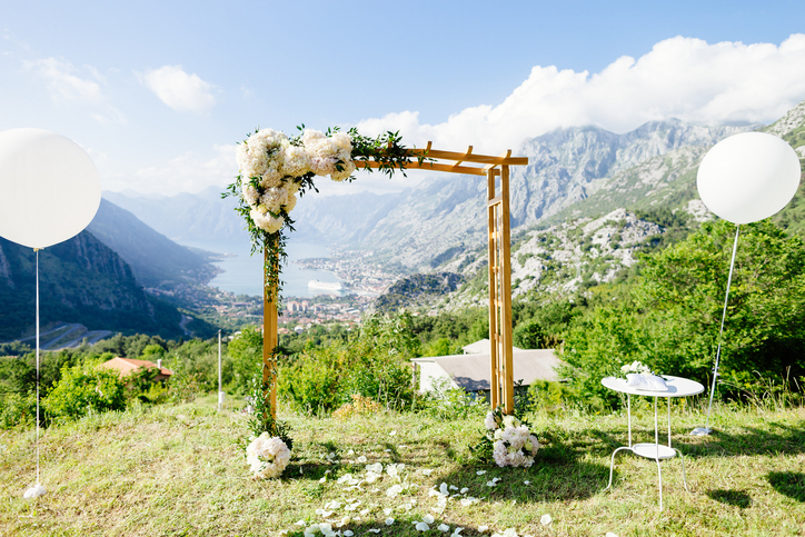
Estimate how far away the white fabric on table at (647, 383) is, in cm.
315.0
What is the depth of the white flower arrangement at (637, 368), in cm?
338.9
